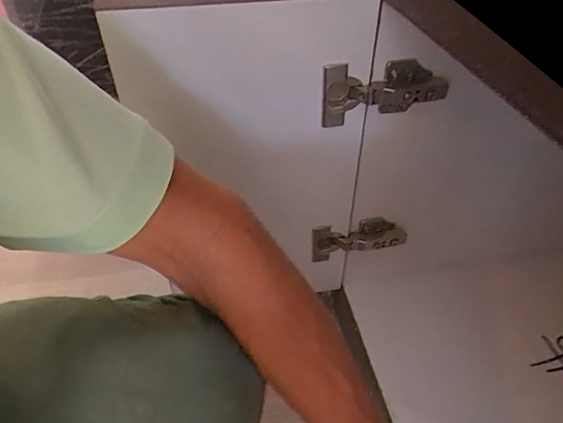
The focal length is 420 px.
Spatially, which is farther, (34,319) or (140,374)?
(34,319)

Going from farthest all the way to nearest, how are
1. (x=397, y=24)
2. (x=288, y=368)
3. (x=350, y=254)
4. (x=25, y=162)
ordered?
(x=350, y=254) > (x=397, y=24) > (x=288, y=368) > (x=25, y=162)

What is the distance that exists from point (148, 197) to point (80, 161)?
0.04m

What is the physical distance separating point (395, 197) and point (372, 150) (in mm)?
97

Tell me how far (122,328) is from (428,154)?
1.339 feet

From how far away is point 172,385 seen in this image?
0.22 meters

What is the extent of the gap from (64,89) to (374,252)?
0.51 metres

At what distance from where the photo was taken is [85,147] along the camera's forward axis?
0.20 meters

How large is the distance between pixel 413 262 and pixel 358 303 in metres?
0.11

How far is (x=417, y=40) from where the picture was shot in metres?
0.42

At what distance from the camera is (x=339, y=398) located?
26.5 cm

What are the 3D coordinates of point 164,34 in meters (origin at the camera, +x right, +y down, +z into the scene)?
(-0.100, -0.151, 0.362)

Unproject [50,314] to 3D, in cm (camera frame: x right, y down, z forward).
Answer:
(-14.9, 6.6, 27.3)

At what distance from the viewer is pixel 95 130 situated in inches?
8.02

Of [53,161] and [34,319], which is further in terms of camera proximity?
[34,319]

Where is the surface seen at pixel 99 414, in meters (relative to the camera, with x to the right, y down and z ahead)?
(-0.092, 0.103, 0.215)

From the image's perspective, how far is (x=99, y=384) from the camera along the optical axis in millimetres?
222

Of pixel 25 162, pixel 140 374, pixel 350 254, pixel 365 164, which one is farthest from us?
pixel 350 254

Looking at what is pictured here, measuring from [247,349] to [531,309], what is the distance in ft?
1.80

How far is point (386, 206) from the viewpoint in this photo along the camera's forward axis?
591 millimetres

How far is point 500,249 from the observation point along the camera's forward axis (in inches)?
24.46

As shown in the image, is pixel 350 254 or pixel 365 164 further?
pixel 350 254

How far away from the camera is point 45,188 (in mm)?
189
